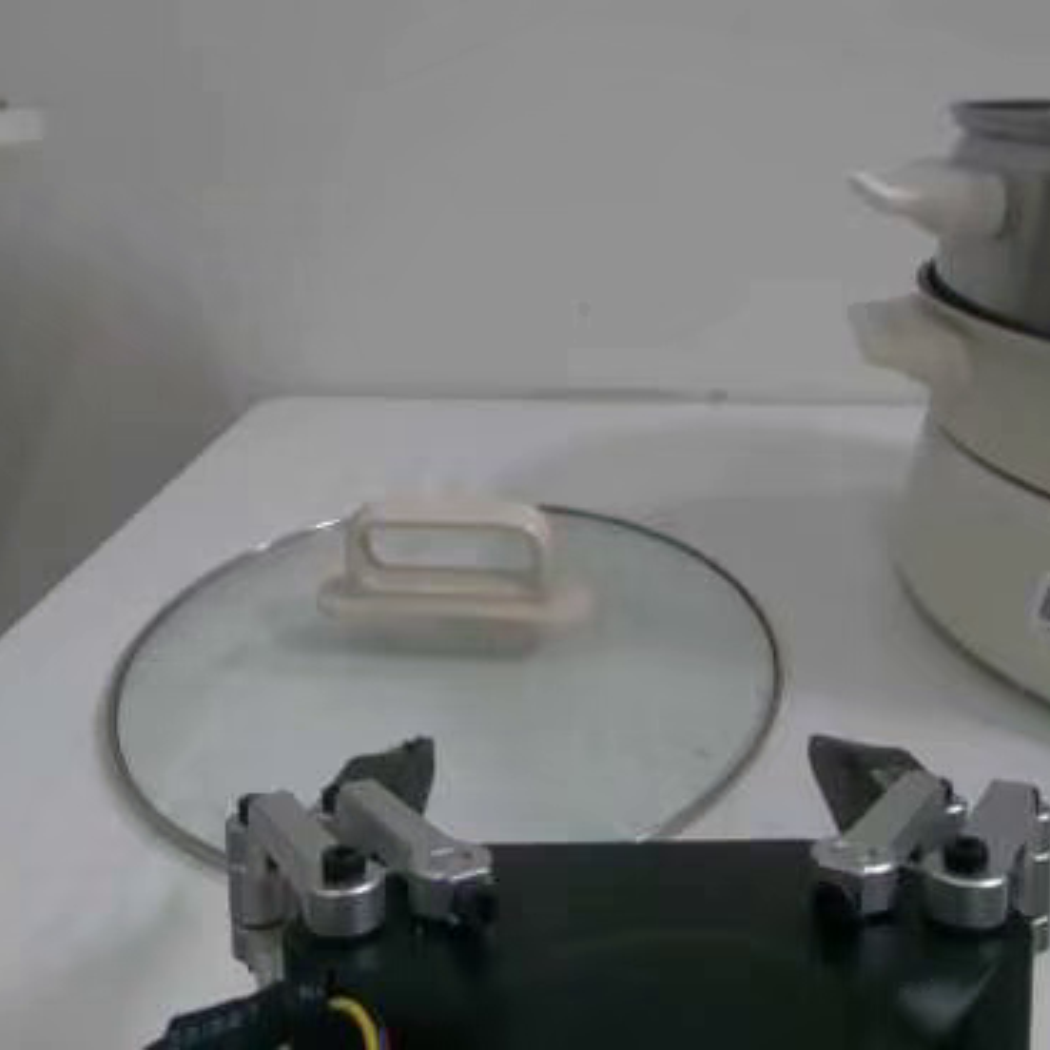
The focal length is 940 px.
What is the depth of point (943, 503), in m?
0.40
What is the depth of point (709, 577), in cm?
46.9
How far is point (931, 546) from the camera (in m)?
0.42
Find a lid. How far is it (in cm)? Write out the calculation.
Location: (520, 631)
Endpoints: (111, 692), (778, 656)
Size in the image = √((778 - 111)² + (692 - 656)²) = 668 px
Physical size ≈ 28.3 cm
Distance from the camera = focal length × physical size / size in the image = 940 × 28.3 / 668 = 39.8 cm
